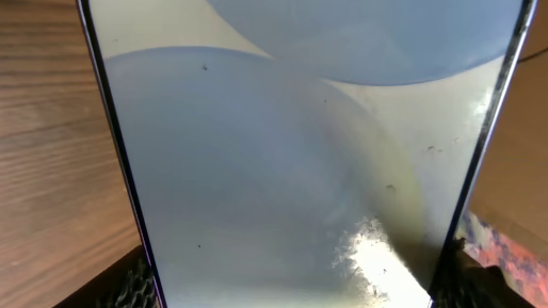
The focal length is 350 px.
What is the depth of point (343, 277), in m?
0.087
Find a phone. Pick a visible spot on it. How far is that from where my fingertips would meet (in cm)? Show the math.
Where the fingertips would meet: pixel (278, 265), depth: about 9.5 cm
Phone: pixel (304, 68), depth: about 6.1 cm
Ahead = object depth - fingertip depth = 6.1 - 9.5 = -3.4 cm
Right of the fingertips: about 0.5 cm
Down from the fingertips: about -4.7 cm
Straight-line distance = sqrt(ahead^2 + right^2 + down^2) = sqrt((-3.4)^2 + 0.5^2 + (-4.7)^2) = 5.8 cm
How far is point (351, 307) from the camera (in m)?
0.092
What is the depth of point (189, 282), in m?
0.090
